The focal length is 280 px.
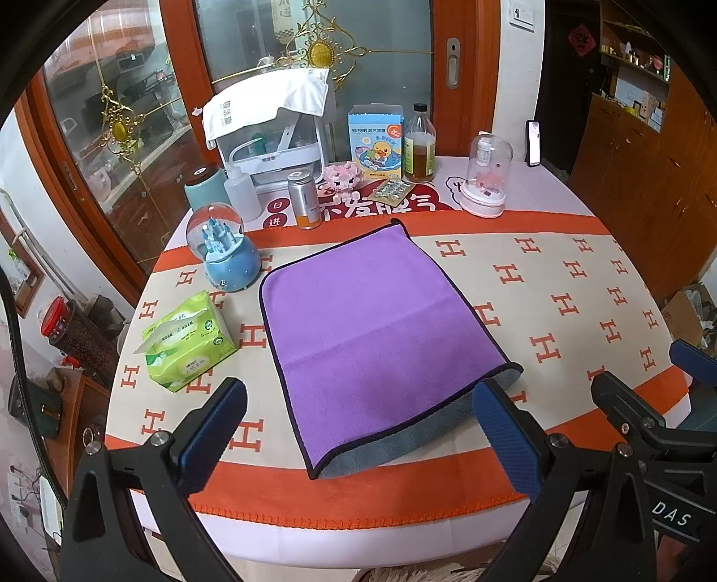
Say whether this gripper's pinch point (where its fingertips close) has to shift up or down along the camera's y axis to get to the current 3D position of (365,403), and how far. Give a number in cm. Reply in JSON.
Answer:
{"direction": "down", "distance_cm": 8.5}

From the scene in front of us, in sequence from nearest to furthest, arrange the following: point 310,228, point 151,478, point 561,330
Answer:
point 151,478 → point 561,330 → point 310,228

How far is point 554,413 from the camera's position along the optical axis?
0.917ft

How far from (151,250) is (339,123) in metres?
0.984

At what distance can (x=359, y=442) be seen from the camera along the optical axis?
275 millimetres

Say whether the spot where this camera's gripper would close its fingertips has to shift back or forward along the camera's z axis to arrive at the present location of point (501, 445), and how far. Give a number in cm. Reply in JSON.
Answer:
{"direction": "back", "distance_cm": 5.1}

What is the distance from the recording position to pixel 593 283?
39.6 cm

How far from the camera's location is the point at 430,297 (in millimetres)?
402

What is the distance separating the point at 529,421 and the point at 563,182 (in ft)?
9.505

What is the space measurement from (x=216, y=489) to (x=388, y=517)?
0.213 m

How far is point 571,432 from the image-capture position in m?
0.257

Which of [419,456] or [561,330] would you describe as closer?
[419,456]

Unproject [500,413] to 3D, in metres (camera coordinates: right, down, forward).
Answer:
(0.051, 0.039, 0.082)

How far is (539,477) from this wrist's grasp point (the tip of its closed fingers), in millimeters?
94

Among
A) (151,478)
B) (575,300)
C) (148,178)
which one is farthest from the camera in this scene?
(148,178)

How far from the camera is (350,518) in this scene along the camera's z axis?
0.237 m

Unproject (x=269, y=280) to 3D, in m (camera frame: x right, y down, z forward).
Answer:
(-0.144, -0.037, 0.440)

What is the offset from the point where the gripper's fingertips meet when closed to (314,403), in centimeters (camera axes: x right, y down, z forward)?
(-5.1, 8.8, 19.1)

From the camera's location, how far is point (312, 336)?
378 millimetres

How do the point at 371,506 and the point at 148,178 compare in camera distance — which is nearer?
the point at 371,506

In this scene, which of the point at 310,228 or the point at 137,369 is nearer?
the point at 137,369

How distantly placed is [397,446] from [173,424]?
0.314 meters

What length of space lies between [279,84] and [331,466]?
0.666m

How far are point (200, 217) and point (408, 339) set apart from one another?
35.6 cm

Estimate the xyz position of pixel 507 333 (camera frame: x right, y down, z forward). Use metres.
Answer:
(0.221, 0.045, 0.359)

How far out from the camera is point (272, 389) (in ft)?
1.114

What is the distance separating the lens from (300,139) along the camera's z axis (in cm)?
54.1
